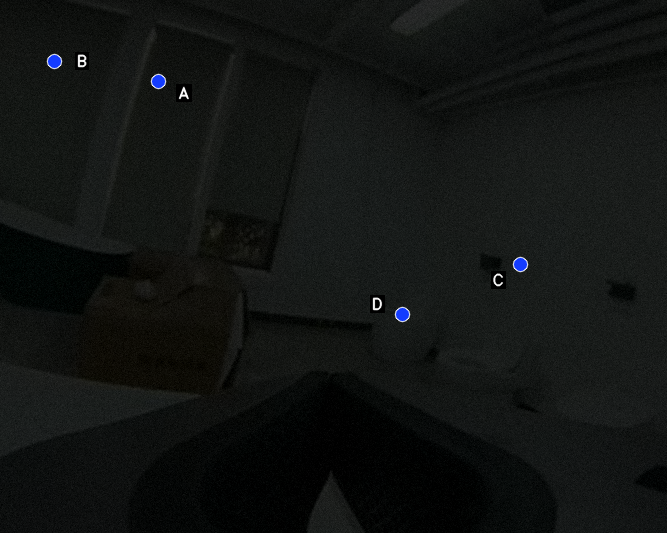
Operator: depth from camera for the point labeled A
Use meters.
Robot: 2.5
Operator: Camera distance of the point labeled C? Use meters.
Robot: 2.5
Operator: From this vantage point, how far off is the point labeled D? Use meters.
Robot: 2.9
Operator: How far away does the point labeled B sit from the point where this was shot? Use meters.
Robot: 2.1
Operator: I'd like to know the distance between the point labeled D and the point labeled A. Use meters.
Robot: 2.9
